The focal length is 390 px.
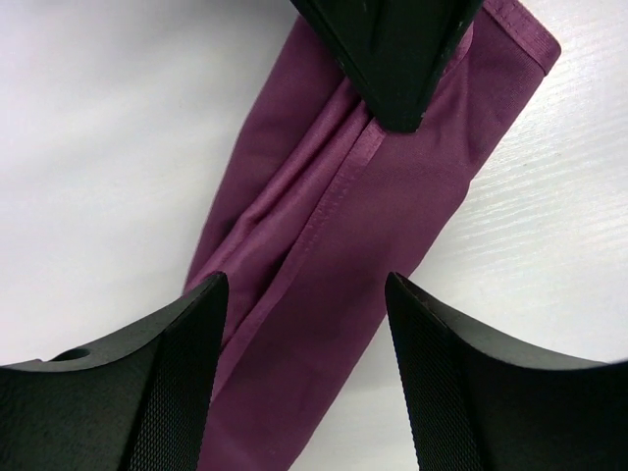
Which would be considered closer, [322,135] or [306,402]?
[322,135]

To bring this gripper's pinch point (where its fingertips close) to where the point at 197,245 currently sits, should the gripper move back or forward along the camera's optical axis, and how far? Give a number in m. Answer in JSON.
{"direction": "forward", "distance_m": 0.033}

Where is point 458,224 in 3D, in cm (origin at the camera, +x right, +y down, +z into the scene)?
(6.1, -0.6, 16.4)

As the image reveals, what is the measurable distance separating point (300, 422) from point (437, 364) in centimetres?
12.1

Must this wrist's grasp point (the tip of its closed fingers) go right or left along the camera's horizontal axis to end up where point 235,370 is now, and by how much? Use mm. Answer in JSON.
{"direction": "left", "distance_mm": 35}

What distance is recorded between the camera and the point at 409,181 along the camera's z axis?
0.501 ft

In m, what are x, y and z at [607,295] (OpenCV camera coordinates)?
(0.124, 0.025, 0.162)

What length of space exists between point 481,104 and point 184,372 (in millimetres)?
136

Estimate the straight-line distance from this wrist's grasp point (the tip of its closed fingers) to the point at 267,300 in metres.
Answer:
0.031

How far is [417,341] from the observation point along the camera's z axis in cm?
11.3

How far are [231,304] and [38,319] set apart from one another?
0.414ft

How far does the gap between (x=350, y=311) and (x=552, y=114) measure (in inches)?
4.49

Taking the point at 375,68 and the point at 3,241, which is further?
the point at 3,241

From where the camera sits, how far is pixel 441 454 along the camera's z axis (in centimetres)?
9.2

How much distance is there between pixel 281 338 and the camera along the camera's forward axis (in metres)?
0.180

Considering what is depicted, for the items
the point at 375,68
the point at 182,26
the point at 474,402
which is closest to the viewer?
the point at 474,402

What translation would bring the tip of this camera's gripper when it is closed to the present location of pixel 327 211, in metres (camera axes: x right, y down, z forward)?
(0.008, -0.029, 0.008)

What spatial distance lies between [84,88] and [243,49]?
0.257 ft

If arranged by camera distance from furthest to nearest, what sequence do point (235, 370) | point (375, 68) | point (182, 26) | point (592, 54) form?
point (235, 370) → point (182, 26) → point (592, 54) → point (375, 68)

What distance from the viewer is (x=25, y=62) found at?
0.176 meters

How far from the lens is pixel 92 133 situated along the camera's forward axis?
0.591 feet

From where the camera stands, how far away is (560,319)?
6.60 inches

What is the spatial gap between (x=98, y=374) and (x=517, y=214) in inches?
6.21

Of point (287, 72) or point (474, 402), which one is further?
point (287, 72)

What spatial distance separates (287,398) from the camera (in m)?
0.190

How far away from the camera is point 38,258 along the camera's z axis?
0.203m

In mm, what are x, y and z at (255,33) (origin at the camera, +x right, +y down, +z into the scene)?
(-24, -84, 157)
